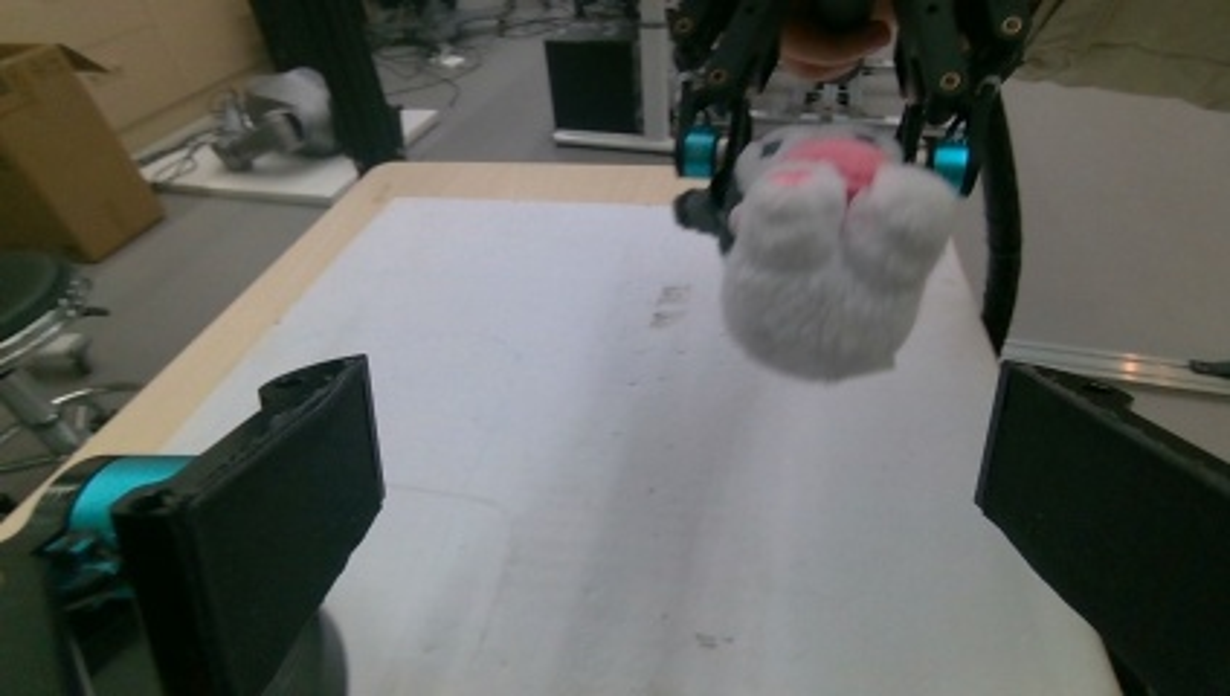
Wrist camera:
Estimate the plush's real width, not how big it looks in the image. 4.3cm
